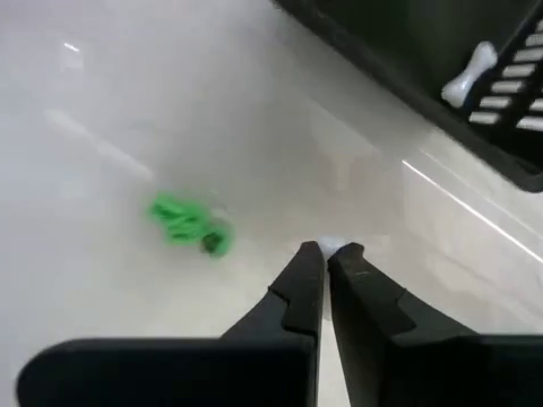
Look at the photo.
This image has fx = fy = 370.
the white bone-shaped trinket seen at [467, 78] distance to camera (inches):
5
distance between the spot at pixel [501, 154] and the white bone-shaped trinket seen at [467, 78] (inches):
2
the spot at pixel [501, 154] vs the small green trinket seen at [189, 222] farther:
small green trinket seen at [189, 222]
